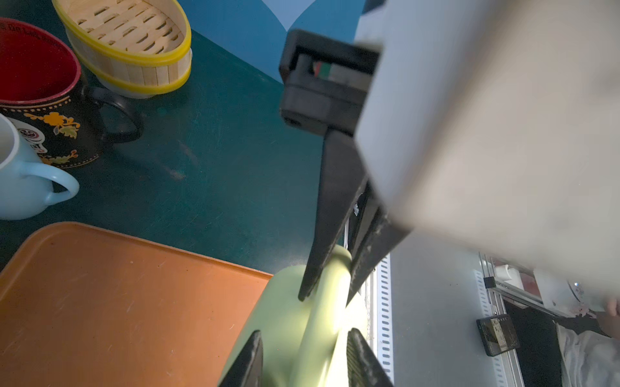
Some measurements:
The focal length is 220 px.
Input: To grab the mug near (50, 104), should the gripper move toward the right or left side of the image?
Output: left
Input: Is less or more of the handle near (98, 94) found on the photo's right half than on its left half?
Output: less
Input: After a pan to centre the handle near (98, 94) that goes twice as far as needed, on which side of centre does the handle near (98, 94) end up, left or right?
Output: right
